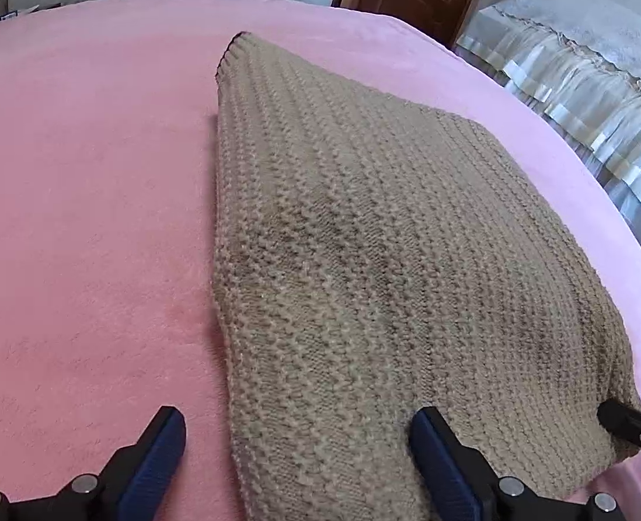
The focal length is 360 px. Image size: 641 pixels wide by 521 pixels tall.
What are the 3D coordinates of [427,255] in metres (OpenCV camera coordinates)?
(0.042, -0.003, 0.139)

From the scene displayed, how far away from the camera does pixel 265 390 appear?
0.104 m

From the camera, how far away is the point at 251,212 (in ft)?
0.440

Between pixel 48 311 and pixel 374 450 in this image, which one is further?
pixel 48 311

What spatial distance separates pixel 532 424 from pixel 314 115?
0.597 ft

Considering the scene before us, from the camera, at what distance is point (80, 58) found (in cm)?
36.9

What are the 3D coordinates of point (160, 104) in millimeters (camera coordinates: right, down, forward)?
(-144, -152, 291)

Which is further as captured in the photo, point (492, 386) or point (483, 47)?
point (483, 47)

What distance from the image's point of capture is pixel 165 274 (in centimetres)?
17.1

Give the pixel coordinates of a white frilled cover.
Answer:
(633,116)

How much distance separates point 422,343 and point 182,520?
10.8 cm

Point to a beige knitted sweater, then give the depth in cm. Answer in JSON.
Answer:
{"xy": [366, 285], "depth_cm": 12.7}

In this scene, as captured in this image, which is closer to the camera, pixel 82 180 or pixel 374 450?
pixel 374 450

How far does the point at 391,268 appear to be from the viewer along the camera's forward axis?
132mm

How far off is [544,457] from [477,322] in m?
0.069

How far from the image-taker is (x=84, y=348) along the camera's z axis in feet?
0.436

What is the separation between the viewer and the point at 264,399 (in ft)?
0.335

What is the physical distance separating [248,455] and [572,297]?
0.572 ft

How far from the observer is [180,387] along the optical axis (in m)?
0.135
